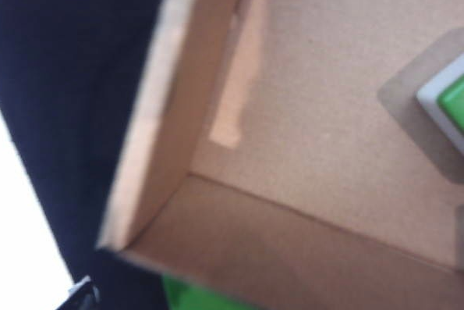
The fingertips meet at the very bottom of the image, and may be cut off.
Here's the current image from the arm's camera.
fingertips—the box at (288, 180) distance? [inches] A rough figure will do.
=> 2 in
